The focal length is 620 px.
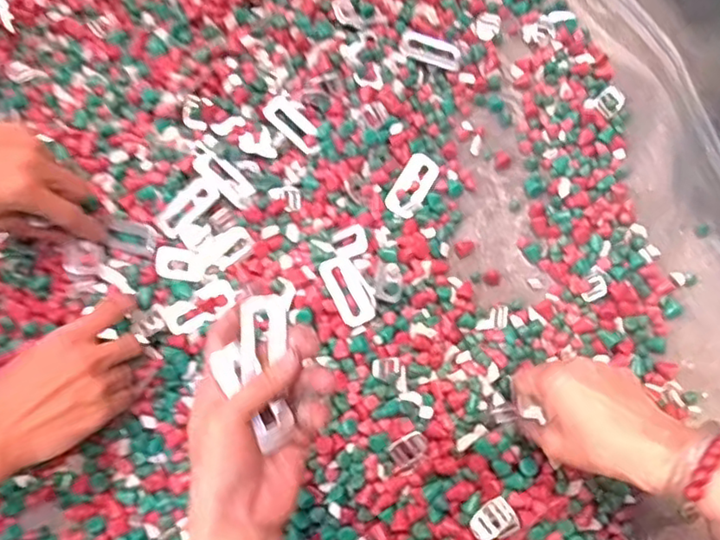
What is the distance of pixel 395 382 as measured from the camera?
0.51 m

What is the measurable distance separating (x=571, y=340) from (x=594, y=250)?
0.08m

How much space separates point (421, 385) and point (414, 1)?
0.36 m

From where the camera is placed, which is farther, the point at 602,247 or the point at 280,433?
the point at 602,247

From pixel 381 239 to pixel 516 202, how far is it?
129mm

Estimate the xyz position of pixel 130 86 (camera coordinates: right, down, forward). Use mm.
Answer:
(-208, -166, 580)

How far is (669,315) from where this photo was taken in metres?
0.51

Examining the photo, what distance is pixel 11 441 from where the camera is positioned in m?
0.44

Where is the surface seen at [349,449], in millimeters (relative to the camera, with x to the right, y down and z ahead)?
(-8, 144, 499)

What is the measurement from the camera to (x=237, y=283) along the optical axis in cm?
54.6

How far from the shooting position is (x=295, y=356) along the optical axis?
0.36m

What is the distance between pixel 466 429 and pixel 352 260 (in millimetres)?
168

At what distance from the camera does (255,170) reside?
573 millimetres

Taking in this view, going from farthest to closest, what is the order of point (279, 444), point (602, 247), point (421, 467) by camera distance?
point (602, 247), point (421, 467), point (279, 444)

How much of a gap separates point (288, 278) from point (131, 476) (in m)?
0.21

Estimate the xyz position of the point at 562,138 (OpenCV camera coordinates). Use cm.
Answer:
(18.4, -11.9, 55.3)

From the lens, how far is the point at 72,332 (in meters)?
0.47

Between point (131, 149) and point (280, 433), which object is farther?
point (131, 149)

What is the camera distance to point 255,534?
0.34m

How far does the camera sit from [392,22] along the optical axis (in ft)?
1.89

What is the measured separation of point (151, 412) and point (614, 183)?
0.45m

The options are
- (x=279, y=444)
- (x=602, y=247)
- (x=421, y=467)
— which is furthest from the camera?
(x=602, y=247)

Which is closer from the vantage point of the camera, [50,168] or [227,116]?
[50,168]
